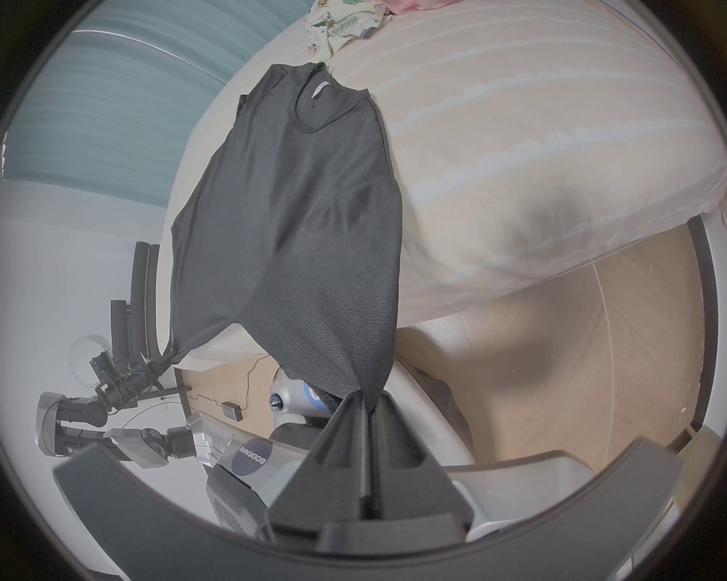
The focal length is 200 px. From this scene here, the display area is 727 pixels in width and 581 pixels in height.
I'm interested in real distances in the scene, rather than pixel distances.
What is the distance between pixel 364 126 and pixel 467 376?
1.841 ft

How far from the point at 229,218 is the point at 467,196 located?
31.2cm

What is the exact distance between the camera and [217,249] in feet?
0.87

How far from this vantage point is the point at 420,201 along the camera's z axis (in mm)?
134

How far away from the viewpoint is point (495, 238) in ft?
0.38

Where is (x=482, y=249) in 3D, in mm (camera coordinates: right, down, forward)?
(83, -28, 121)

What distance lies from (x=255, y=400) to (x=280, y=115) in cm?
116.6

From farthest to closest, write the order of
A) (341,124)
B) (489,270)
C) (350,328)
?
(341,124) → (489,270) → (350,328)

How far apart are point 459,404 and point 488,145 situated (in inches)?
22.31

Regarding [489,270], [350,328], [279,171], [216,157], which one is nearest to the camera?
[350,328]

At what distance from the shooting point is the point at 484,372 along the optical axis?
439 millimetres

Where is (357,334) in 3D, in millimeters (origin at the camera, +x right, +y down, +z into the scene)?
(-3, 25, 111)

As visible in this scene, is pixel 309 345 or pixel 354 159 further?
pixel 354 159

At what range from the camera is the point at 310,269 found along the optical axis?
5.82 inches

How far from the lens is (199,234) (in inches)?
12.56

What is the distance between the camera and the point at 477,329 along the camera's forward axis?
1.518ft

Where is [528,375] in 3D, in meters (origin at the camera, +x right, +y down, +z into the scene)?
(0.421, 0.217, 0.385)

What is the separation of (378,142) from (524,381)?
59.1 centimetres

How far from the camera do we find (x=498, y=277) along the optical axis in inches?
5.71

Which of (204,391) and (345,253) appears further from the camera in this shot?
(204,391)

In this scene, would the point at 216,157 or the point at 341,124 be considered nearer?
the point at 341,124

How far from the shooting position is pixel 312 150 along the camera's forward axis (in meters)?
0.18

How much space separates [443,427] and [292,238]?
1.207 feet
